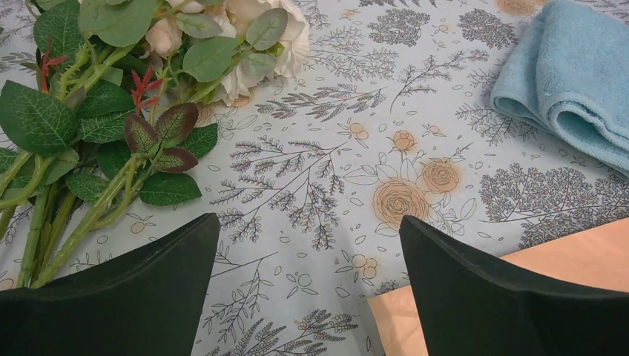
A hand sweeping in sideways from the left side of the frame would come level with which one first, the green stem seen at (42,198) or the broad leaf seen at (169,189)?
the green stem
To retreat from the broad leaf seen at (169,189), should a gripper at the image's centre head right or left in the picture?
right
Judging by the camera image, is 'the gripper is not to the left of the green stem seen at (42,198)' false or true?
true
